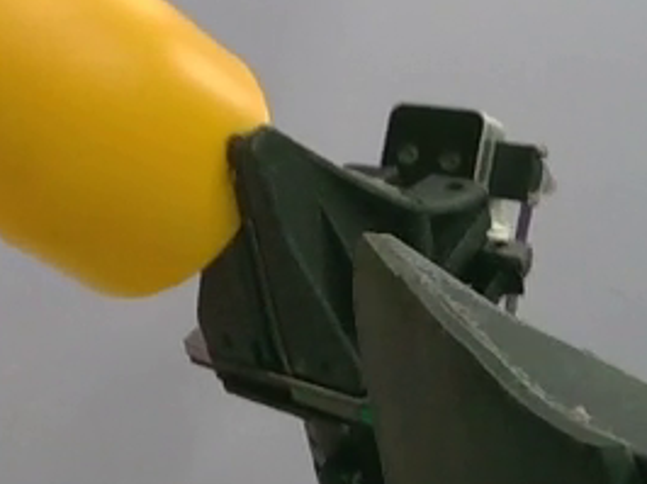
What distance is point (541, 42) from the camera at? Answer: 0.771 m, roughly.
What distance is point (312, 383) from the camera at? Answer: 0.282 m, roughly.
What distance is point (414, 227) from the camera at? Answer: 0.303 m, roughly.
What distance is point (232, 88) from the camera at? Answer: 0.251 m, roughly.
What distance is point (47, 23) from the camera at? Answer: 0.209 m, roughly.
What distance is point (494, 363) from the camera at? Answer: 0.096 m, roughly.
